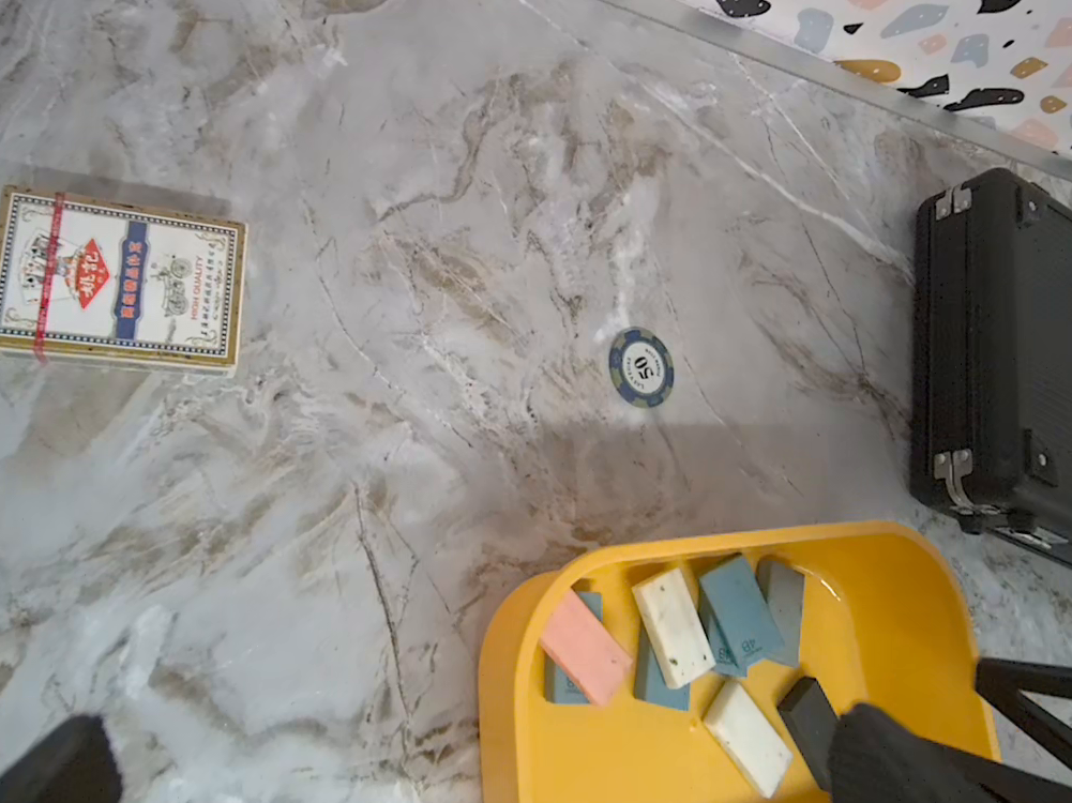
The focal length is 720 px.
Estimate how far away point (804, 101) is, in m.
0.490
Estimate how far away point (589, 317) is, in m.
0.380
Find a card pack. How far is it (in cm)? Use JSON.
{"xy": [116, 281], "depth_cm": 27.7}
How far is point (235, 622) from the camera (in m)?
0.282
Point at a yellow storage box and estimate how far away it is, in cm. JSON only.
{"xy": [498, 726], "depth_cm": 26.9}
